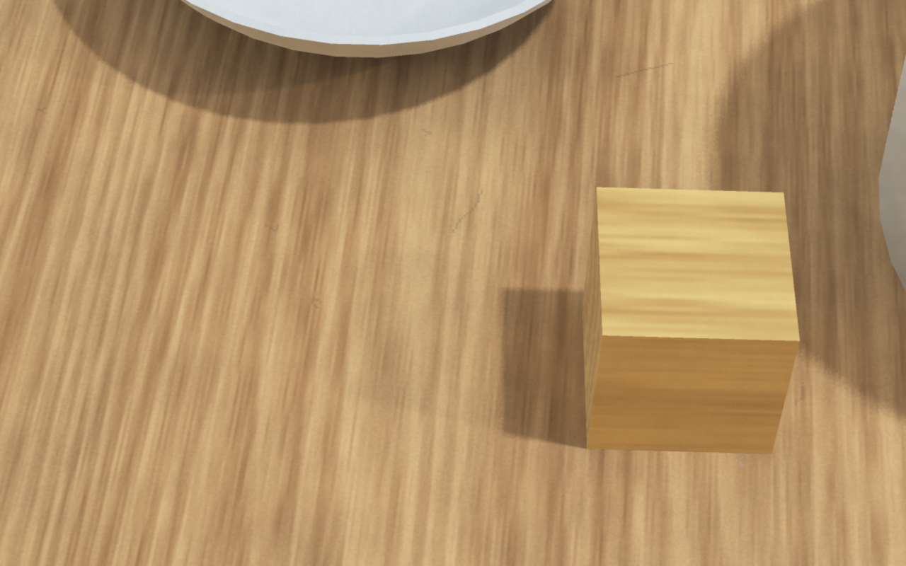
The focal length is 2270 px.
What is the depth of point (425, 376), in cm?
55.4
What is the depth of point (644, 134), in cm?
60.8
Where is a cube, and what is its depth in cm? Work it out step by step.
Pixel: (688, 320)
Endpoints: (687, 450), (694, 190)
Apparent span = √((694 − 687)² + (450 − 190)²) = 260 px
Actual span ≈ 6.2 cm
Distance from the camera = focal length × actual span ÷ apparent span = 2270 × 6.2 ÷ 260 = 54.1 cm
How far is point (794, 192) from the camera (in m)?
0.596
